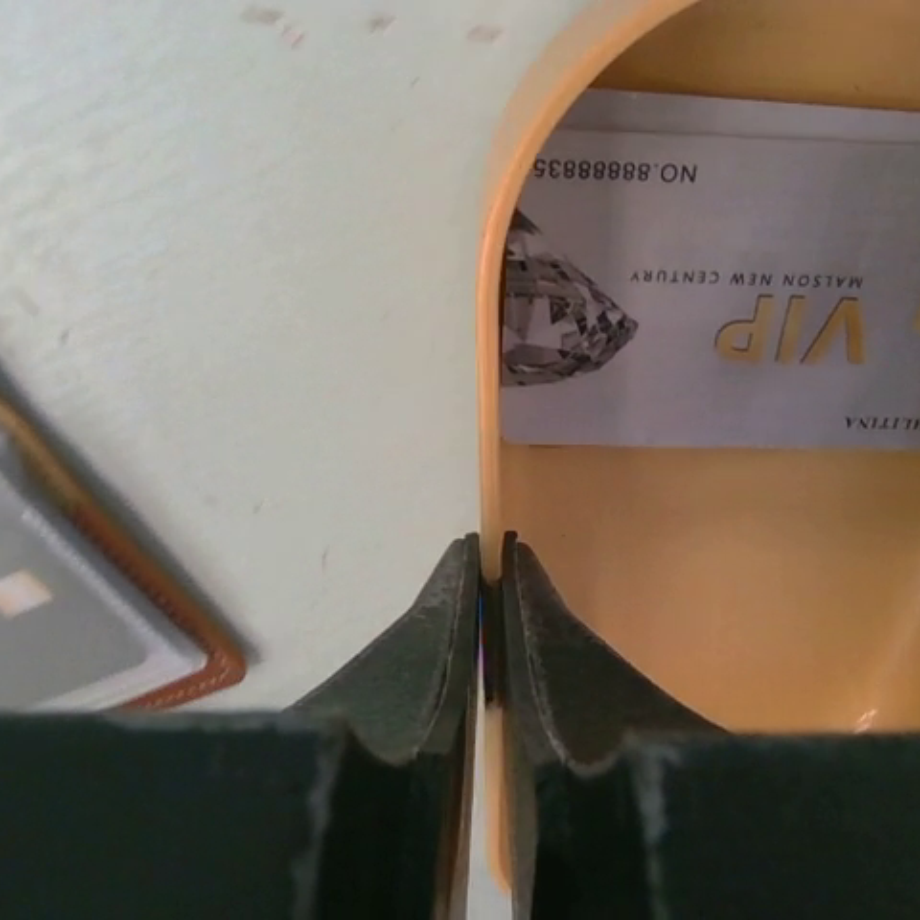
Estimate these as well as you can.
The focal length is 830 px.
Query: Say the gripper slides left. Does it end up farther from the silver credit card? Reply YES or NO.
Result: YES
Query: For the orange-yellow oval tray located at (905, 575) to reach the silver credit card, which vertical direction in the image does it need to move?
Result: up
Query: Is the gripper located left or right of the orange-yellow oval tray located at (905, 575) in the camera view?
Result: left
